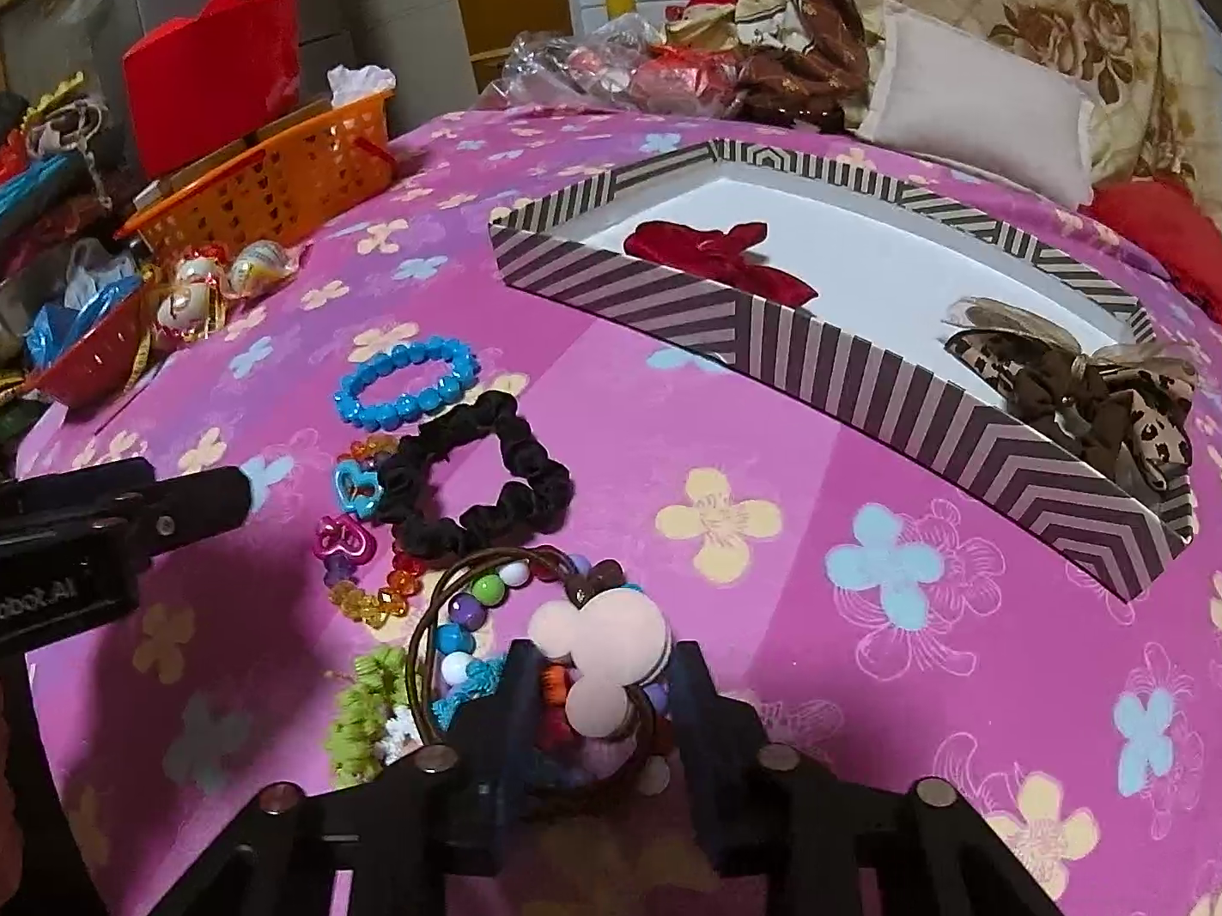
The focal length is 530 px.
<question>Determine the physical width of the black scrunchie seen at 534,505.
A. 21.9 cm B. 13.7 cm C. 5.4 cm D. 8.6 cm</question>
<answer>C</answer>
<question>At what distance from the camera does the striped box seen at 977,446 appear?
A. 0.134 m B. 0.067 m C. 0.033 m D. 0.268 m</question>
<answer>A</answer>
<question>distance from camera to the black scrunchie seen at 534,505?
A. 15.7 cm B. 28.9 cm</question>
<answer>A</answer>
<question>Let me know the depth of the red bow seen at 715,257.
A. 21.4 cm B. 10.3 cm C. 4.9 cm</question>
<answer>A</answer>
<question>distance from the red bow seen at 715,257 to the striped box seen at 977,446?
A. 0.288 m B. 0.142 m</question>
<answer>B</answer>
